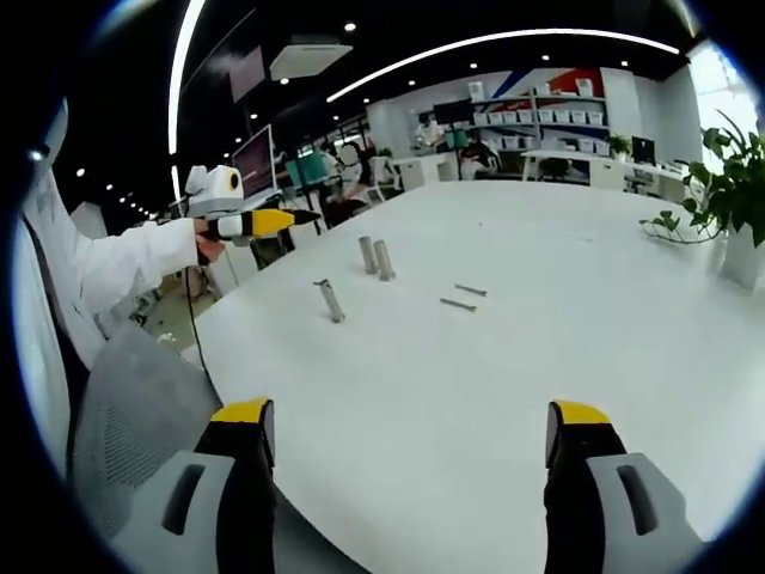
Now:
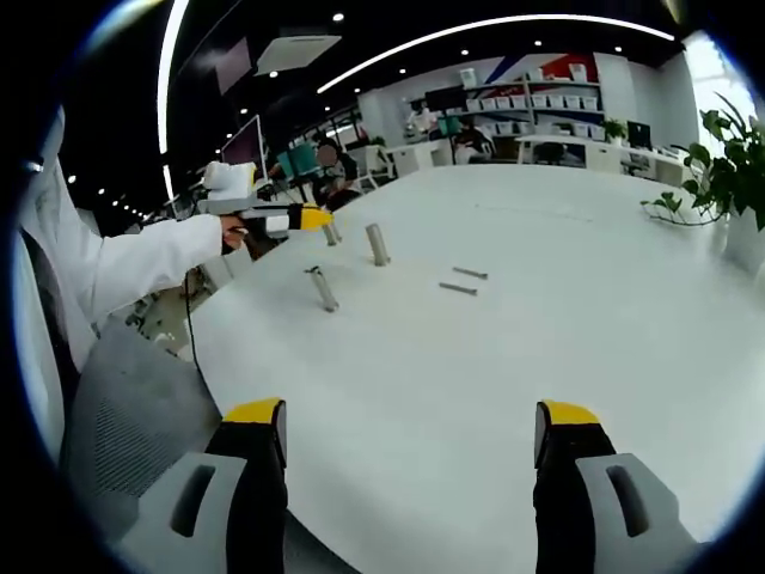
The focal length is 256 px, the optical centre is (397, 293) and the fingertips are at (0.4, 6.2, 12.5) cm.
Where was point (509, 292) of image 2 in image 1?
[509, 308]
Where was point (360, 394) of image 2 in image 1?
[362, 400]
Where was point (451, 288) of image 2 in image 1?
[452, 304]
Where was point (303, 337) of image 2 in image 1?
[307, 346]
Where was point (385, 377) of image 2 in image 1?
[386, 385]
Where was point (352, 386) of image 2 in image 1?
[354, 393]
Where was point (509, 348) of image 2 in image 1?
[505, 361]
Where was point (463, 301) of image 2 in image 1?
[464, 316]
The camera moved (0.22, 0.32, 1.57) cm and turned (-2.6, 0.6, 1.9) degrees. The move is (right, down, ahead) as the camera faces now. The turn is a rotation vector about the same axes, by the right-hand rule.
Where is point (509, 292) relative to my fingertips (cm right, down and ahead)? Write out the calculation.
Match in image 1: (509, 308)
Lens distortion: small
Without the rotation = (509, 308) rotated by (2.6, -0.6, -1.9) degrees = (506, 293)
Parallax in x = 506 - 509 = -3 px, too small to triangulate
Depth ≈ 27.6 cm
Right of the camera ≈ 13.0 cm
Down from the camera ≈ -0.1 cm
From the fingertips = (right, down, depth) - fingertips = (13.0, -0.1, 27.6) - (0.4, 6.2, 12.5) = (12.6, -6.3, 15.1) cm
Would closing now pinch that exact spot? no
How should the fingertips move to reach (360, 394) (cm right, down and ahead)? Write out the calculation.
Match in image 1: (362, 400)
Lens distortion: small
Without the rotation = (362, 400) rotated by (2.6, -0.6, -1.9) degrees = (363, 388)
Parallax in y = 388 - 394 = -6 px, too small to triangulate
Depth ≈ 21.6 cm
Right of the camera ≈ -3.3 cm
Down from the camera ≈ 9.1 cm
From the fingertips = (right, down, depth) - fingertips = (-3.3, 9.1, 21.6) - (0.4, 6.2, 12.5) = (-3.7, 2.9, 9.1) cm
Would closing now pinch that exact spot? no
